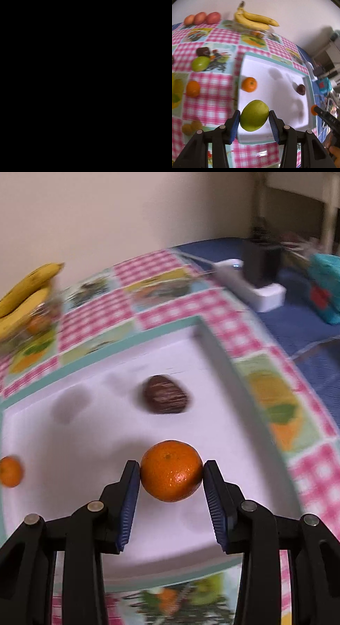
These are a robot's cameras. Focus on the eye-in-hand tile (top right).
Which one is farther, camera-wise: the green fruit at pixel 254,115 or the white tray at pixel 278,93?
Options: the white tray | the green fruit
the white tray
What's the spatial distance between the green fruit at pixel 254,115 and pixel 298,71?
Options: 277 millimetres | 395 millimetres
277 millimetres
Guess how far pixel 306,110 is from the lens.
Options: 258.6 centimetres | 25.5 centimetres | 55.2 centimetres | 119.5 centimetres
25.5 centimetres
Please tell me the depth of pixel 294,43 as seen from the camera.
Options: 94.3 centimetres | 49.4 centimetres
49.4 centimetres
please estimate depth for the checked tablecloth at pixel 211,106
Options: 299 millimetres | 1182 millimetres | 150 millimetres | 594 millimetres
150 millimetres
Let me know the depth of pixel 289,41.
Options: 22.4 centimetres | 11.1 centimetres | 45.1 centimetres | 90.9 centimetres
45.1 centimetres
